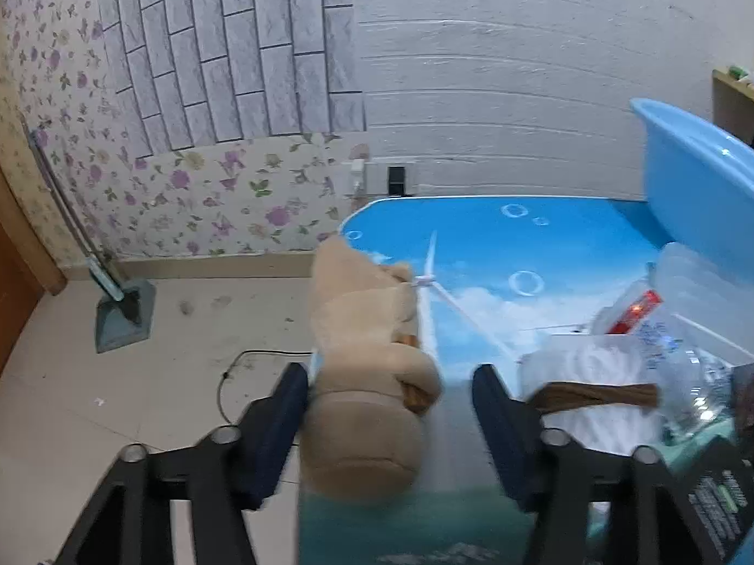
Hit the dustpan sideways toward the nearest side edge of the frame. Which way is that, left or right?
left
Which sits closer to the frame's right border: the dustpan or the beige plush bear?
the beige plush bear
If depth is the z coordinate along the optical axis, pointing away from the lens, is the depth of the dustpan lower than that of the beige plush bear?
no
